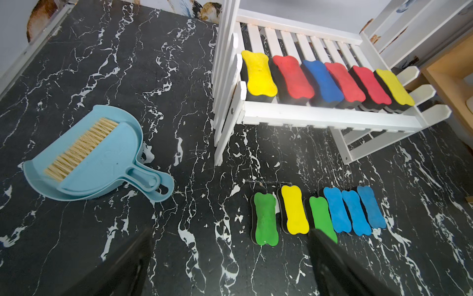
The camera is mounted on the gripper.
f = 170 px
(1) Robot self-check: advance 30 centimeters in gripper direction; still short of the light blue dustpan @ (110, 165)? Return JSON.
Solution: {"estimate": false}
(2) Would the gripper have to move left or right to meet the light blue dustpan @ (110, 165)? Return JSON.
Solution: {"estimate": "left"}
